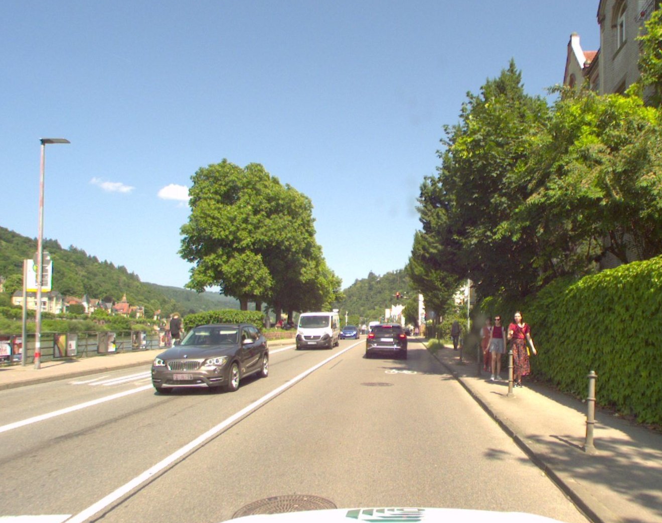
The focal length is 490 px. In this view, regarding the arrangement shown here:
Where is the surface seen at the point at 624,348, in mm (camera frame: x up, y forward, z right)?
(-1310, 6986, 4534)

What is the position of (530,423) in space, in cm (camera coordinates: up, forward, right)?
(-223, 635, 281)

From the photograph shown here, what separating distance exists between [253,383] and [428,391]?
4.31 meters

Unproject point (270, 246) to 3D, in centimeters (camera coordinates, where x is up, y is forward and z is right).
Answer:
(125, 4873, -562)

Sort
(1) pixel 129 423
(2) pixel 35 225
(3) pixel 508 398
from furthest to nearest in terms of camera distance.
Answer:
(2) pixel 35 225 > (3) pixel 508 398 > (1) pixel 129 423

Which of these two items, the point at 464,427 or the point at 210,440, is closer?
the point at 210,440

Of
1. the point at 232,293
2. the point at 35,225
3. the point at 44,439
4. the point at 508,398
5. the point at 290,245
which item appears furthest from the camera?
the point at 290,245

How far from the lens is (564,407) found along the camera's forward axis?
7463 mm

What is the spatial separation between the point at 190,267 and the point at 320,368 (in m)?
35.7

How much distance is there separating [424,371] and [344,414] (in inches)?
304

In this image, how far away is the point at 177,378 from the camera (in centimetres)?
1060

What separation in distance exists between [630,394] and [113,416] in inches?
325

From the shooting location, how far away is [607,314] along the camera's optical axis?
25.3 feet

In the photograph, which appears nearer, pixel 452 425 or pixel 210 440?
pixel 210 440

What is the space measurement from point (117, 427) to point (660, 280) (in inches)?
310

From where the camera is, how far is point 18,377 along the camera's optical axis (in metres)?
13.0

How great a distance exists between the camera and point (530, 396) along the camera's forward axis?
862 centimetres

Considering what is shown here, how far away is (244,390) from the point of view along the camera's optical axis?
10.7m

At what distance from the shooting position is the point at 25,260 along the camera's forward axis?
56.6ft

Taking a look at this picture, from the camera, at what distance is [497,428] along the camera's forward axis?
6.59m

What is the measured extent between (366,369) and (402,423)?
26.8 feet

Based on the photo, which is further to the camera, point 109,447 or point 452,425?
point 452,425

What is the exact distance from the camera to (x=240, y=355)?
11459mm
